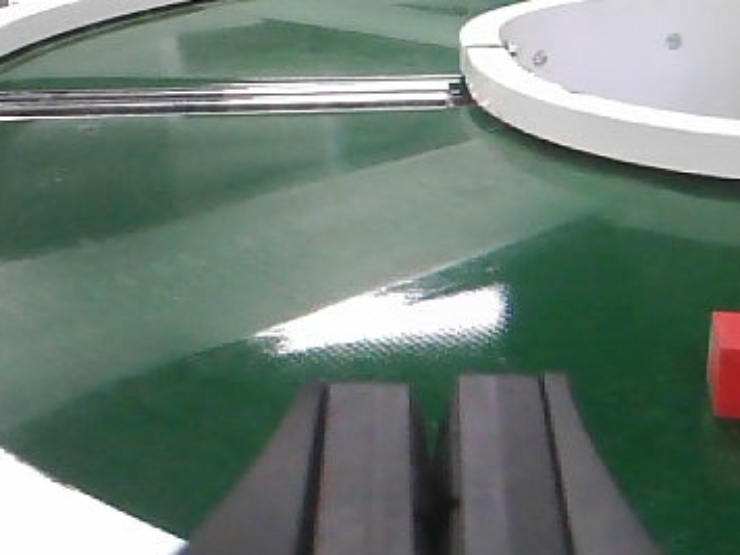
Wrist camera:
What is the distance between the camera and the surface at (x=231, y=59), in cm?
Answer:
113.2 cm
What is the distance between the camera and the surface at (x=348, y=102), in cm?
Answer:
94.8 cm
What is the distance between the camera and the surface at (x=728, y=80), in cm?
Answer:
123.1 cm
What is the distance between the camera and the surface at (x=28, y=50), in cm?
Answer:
117.0 cm
